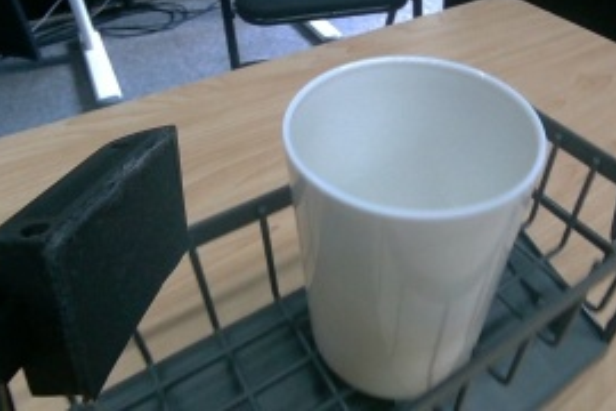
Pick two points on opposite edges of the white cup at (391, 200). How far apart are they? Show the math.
Physical span ≈ 11.4 cm
Endpoints: (326, 363), (448, 60)
Span in the image = √((448 − 326)² + (363 − 60)²) = 327 px
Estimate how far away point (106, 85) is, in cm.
148.0
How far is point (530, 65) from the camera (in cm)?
45.2
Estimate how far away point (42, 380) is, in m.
0.065
